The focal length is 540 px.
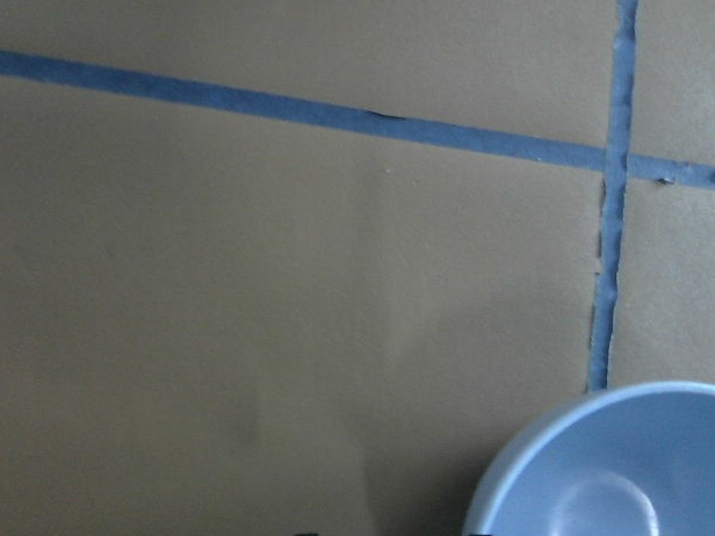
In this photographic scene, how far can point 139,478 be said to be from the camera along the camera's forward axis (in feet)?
0.65

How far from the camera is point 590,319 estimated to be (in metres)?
0.22

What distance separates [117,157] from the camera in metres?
0.21

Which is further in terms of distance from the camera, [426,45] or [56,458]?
[426,45]

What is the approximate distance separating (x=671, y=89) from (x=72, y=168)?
246mm

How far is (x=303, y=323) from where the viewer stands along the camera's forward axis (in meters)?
0.21

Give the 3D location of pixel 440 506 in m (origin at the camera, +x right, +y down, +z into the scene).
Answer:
(0.032, 0.091, 0.205)

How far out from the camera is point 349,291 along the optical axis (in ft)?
0.69

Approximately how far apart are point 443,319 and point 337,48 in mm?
117

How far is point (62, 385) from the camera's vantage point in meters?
0.20

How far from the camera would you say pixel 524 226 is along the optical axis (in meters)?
0.22

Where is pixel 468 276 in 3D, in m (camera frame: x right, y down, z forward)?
(0.044, 0.003, 0.215)

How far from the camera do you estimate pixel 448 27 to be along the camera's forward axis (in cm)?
22.4

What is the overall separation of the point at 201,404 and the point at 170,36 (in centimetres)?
14.4

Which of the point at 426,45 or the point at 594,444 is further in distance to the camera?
the point at 426,45

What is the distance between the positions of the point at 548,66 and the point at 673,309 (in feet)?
0.37

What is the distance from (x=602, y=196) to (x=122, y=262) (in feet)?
0.63

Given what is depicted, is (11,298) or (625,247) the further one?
(625,247)

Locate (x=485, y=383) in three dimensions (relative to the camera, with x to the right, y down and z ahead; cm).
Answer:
(5.0, 4.5, 21.1)

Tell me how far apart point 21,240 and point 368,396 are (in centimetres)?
14.3

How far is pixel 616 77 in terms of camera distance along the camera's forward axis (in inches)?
8.97
